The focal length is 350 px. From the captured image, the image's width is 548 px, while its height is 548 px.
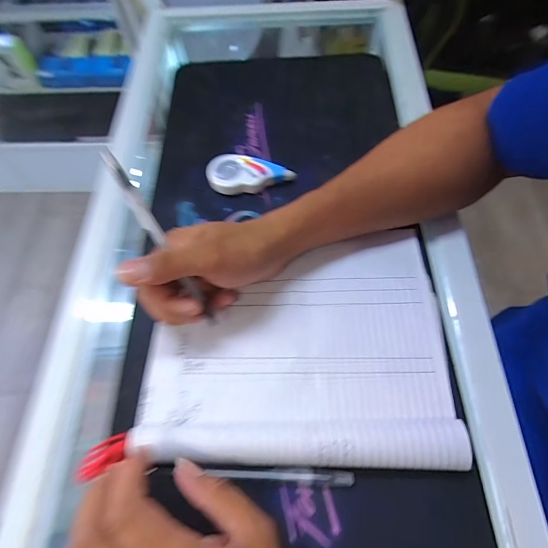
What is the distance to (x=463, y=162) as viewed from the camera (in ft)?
1.007

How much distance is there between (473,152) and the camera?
30.4 cm

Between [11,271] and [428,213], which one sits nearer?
[428,213]

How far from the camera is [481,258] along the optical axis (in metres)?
1.440

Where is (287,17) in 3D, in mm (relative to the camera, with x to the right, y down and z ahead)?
(20, -391, 534)

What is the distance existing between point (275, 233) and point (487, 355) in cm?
21.2

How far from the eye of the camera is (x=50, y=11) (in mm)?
971

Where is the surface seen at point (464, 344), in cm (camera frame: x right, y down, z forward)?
(17.1, 6.3, 31.4)

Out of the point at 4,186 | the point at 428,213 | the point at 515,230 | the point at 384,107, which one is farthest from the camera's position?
the point at 4,186

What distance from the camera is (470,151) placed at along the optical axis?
12.01 inches

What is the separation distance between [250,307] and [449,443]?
19.0cm

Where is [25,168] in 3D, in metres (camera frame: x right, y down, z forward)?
(-1.028, -0.436, 1.453)

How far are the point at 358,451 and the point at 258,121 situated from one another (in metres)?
0.374

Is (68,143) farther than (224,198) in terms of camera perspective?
Yes

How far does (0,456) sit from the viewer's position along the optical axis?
127.4 centimetres

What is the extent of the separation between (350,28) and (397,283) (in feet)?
1.460

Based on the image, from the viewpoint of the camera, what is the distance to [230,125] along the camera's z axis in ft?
1.430

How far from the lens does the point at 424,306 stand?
31.8 centimetres

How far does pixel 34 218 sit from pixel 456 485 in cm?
183.7

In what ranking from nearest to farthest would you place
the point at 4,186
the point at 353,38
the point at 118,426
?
the point at 118,426 < the point at 353,38 < the point at 4,186

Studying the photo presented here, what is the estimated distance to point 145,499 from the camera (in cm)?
19.6

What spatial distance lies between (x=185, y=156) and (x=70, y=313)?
1.361 meters

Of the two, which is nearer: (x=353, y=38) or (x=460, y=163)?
(x=460, y=163)
